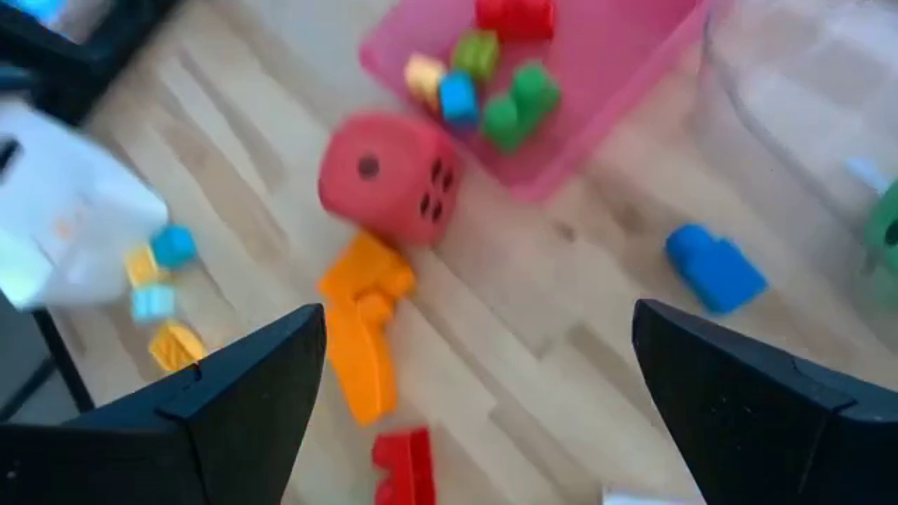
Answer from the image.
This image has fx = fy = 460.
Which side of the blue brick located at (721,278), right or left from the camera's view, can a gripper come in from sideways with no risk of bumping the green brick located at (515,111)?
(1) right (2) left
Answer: (1)
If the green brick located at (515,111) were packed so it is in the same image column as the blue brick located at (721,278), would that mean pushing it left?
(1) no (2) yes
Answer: (1)
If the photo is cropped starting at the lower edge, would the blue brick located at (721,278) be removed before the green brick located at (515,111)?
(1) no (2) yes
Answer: (2)
